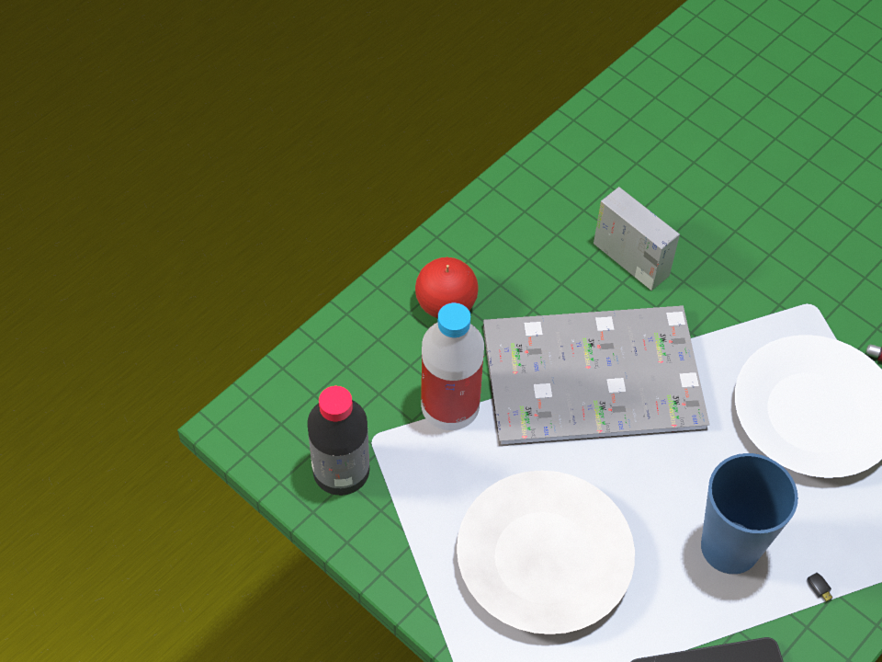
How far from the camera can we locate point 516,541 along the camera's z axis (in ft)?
4.648

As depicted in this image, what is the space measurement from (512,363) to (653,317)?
0.526ft

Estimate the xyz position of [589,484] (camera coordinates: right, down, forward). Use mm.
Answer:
(143, 148, 1432)

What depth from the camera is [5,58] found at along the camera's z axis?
2.888 m

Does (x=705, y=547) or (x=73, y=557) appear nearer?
(x=705, y=547)

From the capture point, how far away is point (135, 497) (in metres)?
2.374

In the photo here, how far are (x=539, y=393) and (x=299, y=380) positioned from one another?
0.245m

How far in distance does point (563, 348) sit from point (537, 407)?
3.05 inches

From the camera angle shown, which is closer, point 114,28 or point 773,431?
point 773,431

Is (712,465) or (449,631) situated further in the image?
(712,465)

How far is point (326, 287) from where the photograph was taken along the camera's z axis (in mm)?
2604

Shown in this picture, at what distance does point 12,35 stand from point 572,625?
2.027m

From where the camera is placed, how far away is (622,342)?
1533 millimetres

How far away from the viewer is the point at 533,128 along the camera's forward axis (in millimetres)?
2813

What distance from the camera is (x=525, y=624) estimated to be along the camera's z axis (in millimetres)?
1354

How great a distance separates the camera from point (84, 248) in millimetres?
2641

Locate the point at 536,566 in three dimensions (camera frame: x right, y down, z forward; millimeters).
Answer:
(90, 223, 1402)

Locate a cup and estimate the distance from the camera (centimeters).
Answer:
(747, 505), 140.4 centimeters
